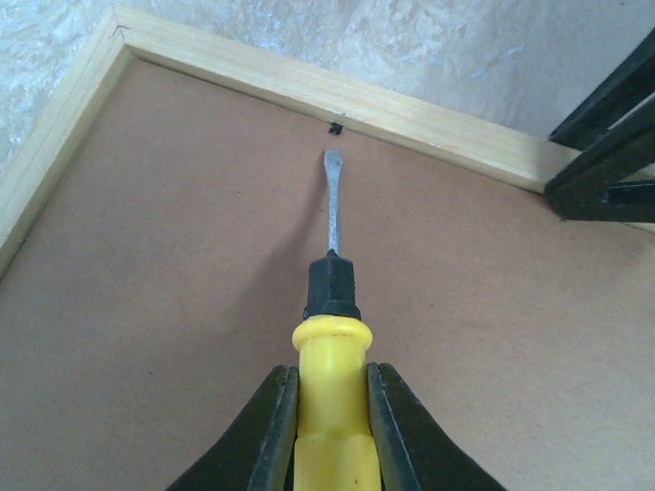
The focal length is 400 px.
Which is nearest the camera out of the screwdriver near (330, 297) and point (558, 214)? Answer: screwdriver near (330, 297)
What's the range from the camera to point (7, 299) (millimeters)? Number only. Answer: 138
In this picture, how far from the camera is point (241, 133) (millimeters)? Number only. Answer: 148
What distance is point (619, 197) from the camera at (millimeters)? Number only. Answer: 115
Guess how far point (23, 77) is from the lens. Answer in millimeters. Number only. Answer: 166
Tell me how far into the scene point (448, 400) sits, measured from the camera. Answer in millimeters. Number only. Answer: 121
Tell me the distance between the screwdriver near (330, 297) and point (7, 299). Answer in millimeters. Number only. Answer: 121
